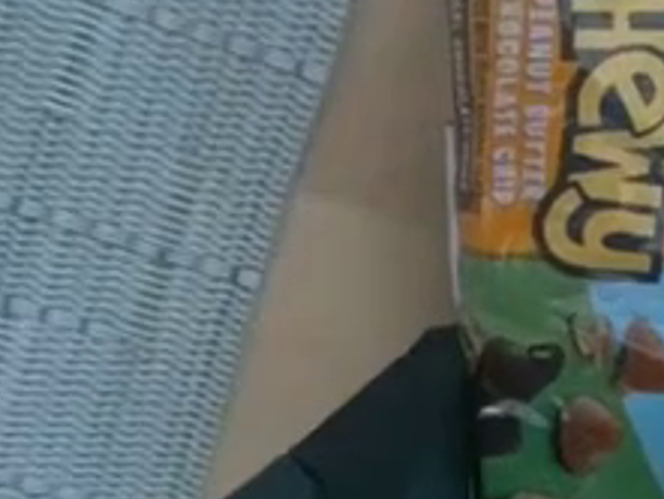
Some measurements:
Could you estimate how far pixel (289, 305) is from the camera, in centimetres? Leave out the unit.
11.6
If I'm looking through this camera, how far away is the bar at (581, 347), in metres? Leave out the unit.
0.088
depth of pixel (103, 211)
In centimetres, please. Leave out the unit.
11.6
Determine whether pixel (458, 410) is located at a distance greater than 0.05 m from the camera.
Yep
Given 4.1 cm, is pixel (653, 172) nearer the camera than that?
Nope
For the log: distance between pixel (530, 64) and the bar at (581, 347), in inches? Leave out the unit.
1.0
